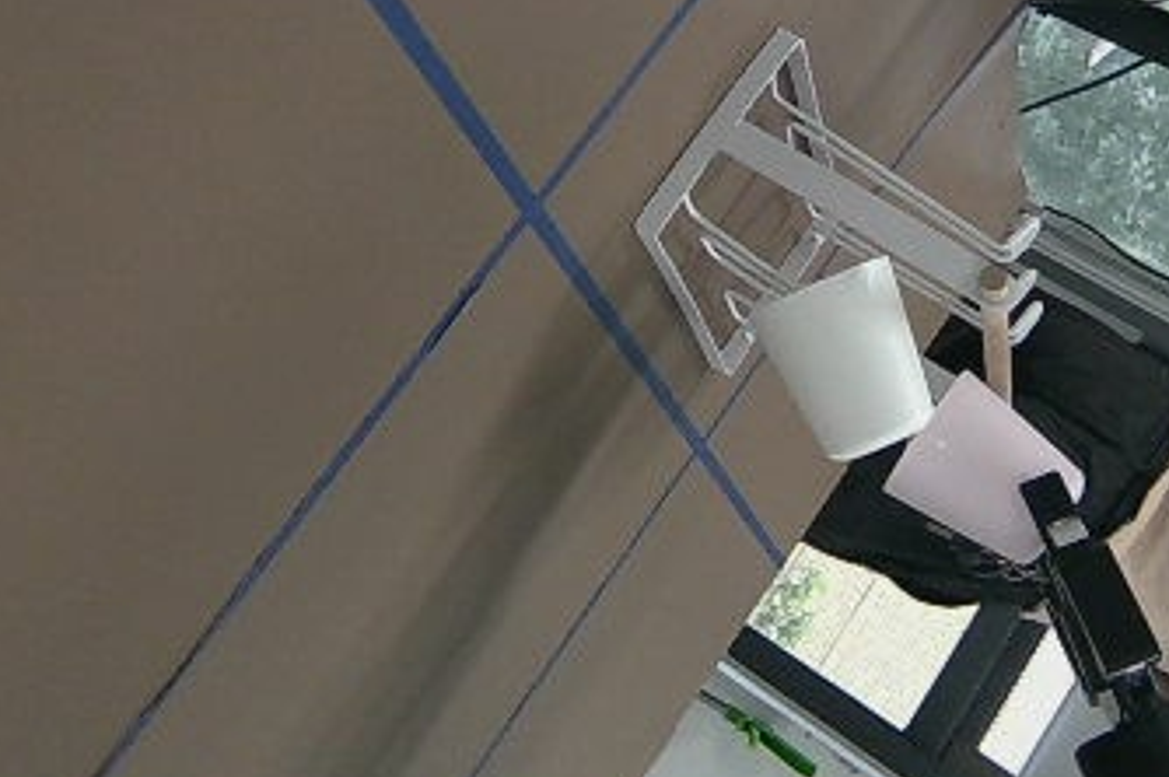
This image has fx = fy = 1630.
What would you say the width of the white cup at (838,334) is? 6.4 cm.
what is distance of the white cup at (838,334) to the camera 76.9 cm.
